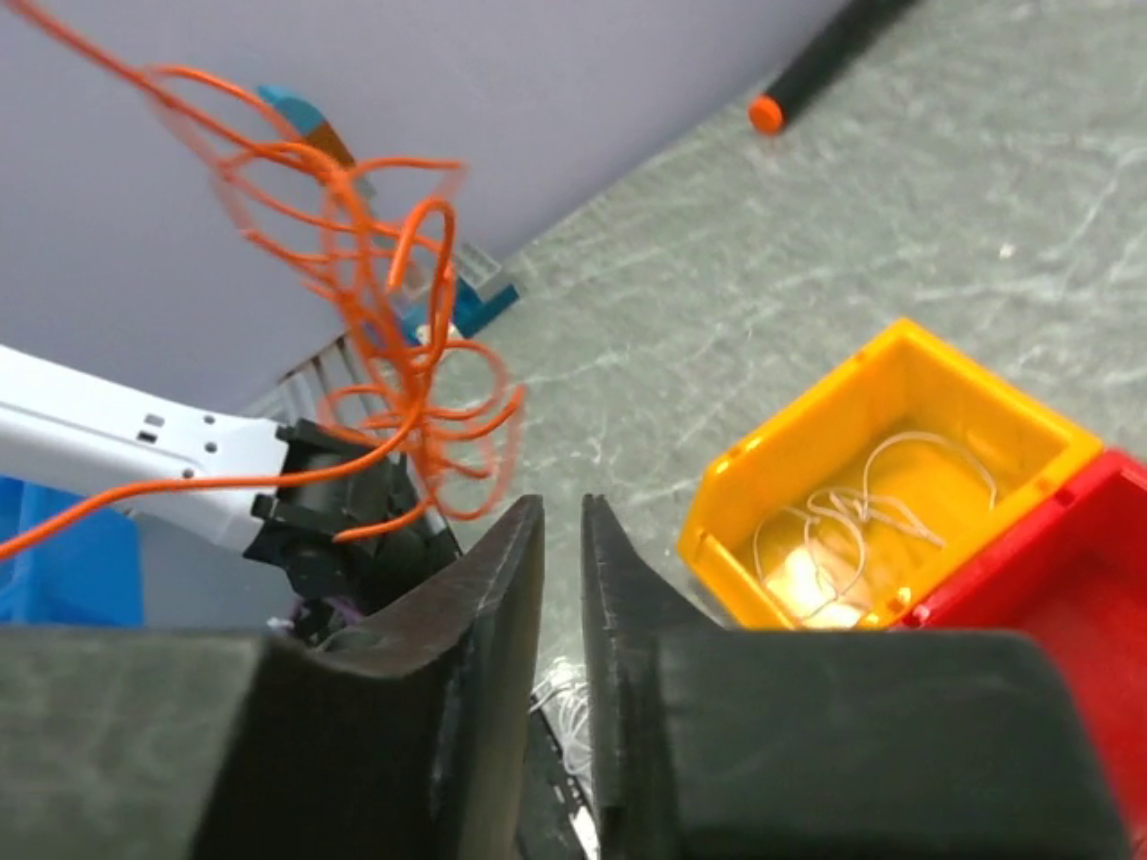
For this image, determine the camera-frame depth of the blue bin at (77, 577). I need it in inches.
21.2 in.
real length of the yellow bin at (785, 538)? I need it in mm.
183 mm.
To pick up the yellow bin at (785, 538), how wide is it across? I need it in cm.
11.9 cm.
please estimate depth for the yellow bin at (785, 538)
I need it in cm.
42.7 cm.
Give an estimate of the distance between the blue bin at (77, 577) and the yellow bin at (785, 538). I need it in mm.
528 mm.
